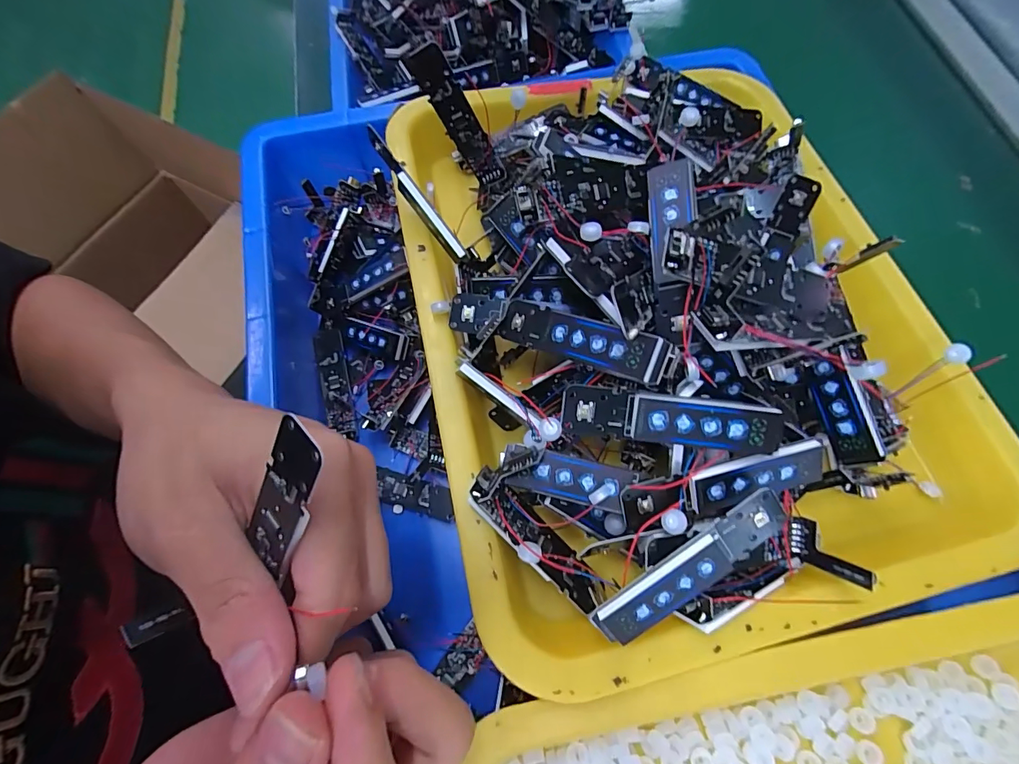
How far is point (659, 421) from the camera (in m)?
0.161
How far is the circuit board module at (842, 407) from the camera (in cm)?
19.5
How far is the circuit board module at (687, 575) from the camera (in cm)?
16.0
